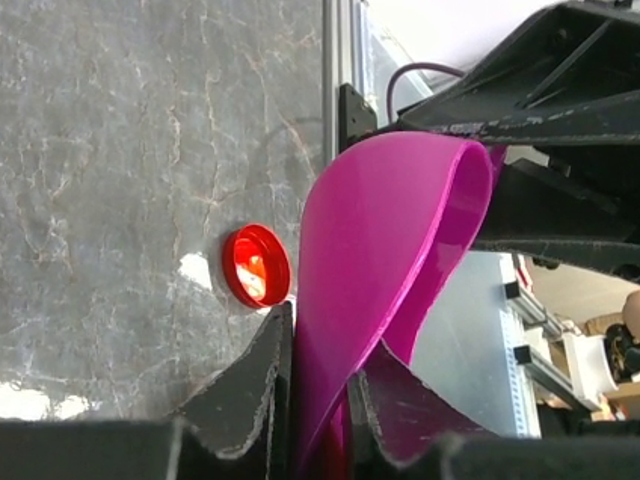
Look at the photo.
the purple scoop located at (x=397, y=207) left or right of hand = right
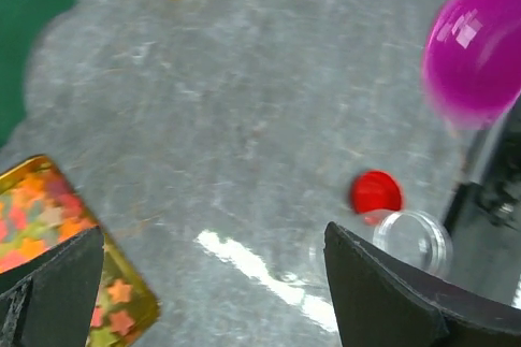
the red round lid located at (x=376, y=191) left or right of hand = right
